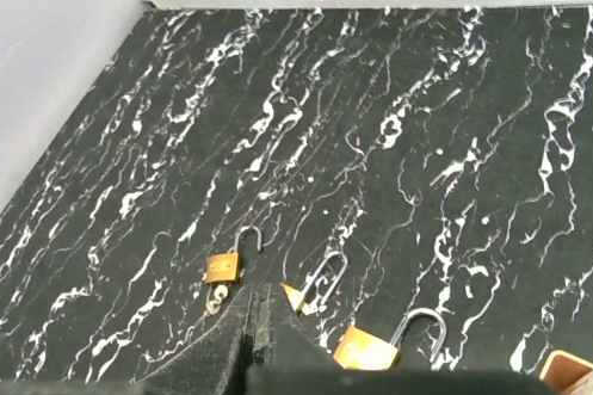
The gap between the jaw tips and the padlock at 365,353 is about 29.3 cm.
